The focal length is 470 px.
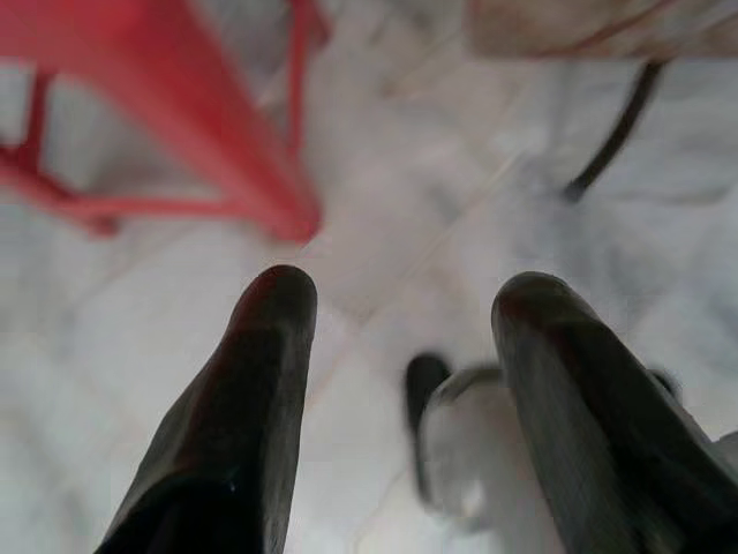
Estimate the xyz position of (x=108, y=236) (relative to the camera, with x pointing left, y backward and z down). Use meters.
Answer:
(0.368, -0.659, -0.058)

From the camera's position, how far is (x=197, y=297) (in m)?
0.634

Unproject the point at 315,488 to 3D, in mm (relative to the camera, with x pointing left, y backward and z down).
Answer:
(69, -600, 273)

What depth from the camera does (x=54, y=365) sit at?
24.80 inches

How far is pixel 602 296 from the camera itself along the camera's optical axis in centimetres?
62.4

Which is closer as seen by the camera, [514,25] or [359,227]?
[514,25]

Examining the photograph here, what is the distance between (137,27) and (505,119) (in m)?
0.537

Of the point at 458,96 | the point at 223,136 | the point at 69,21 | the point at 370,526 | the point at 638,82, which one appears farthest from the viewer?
the point at 458,96

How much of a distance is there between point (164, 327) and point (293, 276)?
59.6cm

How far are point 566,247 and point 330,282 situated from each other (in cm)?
32.6

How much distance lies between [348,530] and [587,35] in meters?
0.598

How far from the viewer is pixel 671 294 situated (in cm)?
62.6

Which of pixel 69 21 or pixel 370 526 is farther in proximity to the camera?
pixel 370 526

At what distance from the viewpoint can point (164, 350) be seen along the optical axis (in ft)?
2.051

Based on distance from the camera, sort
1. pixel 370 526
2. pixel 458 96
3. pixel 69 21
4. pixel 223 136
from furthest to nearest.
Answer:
pixel 458 96
pixel 370 526
pixel 223 136
pixel 69 21

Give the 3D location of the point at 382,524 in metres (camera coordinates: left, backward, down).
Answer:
(-0.017, -0.590, 0.314)

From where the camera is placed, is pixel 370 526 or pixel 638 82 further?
pixel 370 526

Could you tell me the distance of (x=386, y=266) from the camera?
2.085 feet

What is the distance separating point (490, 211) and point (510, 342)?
57.5cm

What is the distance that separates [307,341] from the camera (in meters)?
0.094

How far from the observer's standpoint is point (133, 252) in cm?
65.4

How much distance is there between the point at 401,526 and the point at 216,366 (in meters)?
0.609

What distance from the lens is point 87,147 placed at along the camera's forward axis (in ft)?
2.349
